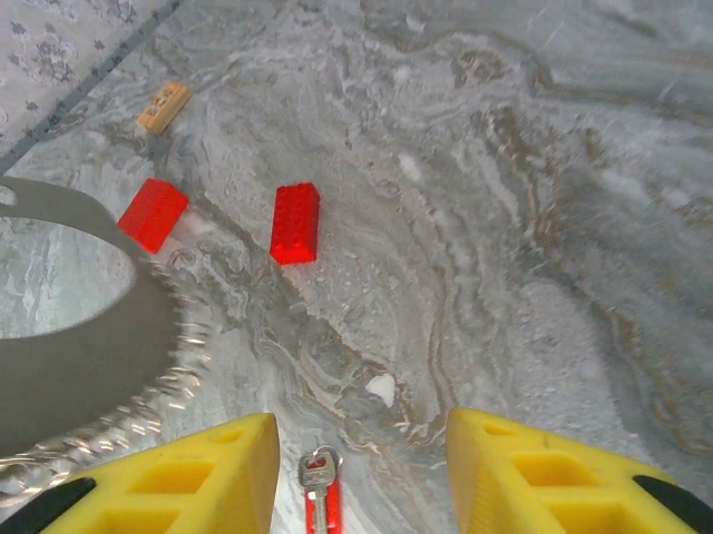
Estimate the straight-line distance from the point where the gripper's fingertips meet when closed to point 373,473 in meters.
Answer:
0.19

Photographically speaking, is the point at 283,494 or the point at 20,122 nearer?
the point at 283,494

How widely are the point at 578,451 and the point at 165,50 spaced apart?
61.7 cm

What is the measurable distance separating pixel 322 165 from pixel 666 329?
0.922 ft

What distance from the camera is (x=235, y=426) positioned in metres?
0.08

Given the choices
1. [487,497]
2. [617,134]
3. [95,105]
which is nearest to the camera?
[487,497]

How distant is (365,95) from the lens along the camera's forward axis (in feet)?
1.34

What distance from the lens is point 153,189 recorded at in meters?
0.38

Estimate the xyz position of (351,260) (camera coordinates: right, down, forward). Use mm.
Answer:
(-5, -5, 334)

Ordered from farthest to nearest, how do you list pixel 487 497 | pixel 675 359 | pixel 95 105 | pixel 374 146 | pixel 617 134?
pixel 95 105
pixel 374 146
pixel 617 134
pixel 675 359
pixel 487 497

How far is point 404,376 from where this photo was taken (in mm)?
285

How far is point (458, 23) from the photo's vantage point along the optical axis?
1.372ft

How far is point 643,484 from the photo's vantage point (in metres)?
0.06

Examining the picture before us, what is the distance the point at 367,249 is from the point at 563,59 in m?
0.23

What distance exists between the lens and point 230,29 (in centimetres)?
51.8

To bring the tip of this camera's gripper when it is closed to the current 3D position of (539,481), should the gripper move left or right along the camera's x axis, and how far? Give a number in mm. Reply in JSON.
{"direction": "right", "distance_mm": 30}

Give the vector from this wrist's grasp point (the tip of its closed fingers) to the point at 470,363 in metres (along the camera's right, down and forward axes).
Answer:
(0.071, 0.026, 0.185)

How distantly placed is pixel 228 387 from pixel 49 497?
0.26 meters

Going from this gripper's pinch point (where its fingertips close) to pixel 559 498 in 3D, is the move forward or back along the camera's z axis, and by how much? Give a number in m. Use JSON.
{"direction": "back", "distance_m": 0.035}

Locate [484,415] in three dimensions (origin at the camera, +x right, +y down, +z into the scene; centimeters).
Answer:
(2.5, 2.9, 8.6)

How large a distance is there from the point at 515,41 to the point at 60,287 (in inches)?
18.75

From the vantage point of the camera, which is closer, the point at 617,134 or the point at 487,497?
the point at 487,497

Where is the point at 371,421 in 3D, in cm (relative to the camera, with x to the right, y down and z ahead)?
(0.9, 9.9, 27.9)

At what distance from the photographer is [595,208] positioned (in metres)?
0.30

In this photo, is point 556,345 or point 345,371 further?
point 345,371

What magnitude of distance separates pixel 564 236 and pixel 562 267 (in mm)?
24

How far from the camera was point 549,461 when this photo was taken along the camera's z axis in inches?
2.81
